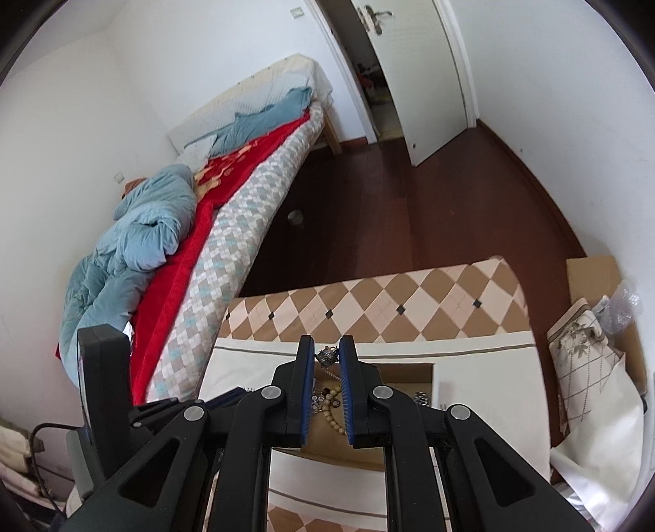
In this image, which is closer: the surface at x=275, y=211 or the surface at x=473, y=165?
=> the surface at x=275, y=211
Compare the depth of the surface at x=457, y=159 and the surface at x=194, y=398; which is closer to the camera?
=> the surface at x=194, y=398
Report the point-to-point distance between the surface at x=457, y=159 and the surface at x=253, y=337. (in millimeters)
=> 1546mm
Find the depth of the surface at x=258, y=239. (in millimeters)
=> 771mm
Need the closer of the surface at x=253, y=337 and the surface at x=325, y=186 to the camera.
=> the surface at x=253, y=337
